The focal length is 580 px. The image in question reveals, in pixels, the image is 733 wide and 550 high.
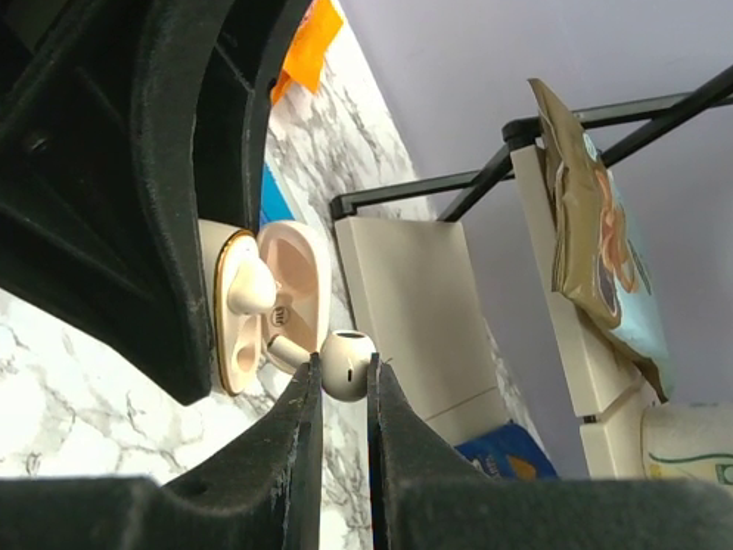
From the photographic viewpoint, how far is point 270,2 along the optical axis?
0.137m

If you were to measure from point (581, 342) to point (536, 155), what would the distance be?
15.9 centimetres

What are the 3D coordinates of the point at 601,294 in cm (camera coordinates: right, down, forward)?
(17.3, 1.4, 42.6)

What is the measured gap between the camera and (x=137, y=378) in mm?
416

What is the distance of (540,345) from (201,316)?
0.744 m

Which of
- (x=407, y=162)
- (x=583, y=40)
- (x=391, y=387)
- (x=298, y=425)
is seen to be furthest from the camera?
(x=407, y=162)

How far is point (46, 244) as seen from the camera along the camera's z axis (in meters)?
0.144

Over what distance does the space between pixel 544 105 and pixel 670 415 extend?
32.2 centimetres

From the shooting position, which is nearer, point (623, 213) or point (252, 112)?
point (252, 112)

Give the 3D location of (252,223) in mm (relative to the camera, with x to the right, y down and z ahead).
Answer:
(-33, -15, 169)

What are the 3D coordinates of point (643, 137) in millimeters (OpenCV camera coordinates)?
(270, -133, 562)

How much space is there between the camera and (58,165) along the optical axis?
0.130 meters

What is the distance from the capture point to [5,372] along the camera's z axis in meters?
0.351

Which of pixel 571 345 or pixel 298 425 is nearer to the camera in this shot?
pixel 298 425

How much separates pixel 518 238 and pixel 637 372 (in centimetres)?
25.6

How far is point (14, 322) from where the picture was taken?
36.3 centimetres

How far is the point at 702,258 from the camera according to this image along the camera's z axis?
26.49 inches

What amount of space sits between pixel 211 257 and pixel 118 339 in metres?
0.036

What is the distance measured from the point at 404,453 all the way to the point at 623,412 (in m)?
0.497

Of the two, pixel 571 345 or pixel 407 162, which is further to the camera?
pixel 407 162

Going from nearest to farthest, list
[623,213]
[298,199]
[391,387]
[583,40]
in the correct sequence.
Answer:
[391,387], [623,213], [298,199], [583,40]

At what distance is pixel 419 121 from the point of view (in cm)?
78.1

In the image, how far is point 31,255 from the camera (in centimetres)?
14.4
